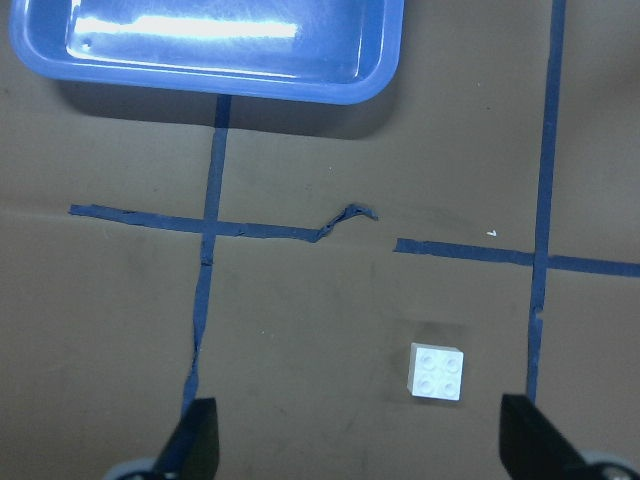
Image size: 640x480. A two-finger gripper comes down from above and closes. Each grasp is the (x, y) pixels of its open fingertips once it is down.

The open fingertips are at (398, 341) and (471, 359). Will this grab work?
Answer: Yes

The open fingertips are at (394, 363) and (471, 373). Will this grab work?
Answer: Yes

